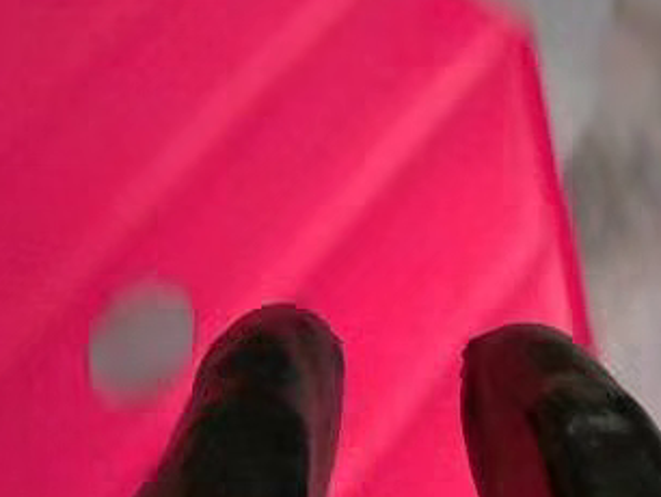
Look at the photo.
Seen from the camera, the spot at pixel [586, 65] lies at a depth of 82 centimeters.
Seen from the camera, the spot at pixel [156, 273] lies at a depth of 26 centimeters.
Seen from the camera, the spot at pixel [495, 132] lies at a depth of 28 centimeters.
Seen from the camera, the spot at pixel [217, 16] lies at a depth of 29 centimeters.
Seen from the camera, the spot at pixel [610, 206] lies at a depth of 77 centimeters.
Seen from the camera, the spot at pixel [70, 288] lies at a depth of 26 centimeters.
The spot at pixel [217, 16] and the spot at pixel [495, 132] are 10 centimeters apart.
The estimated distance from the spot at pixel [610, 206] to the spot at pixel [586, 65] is 14 centimeters.
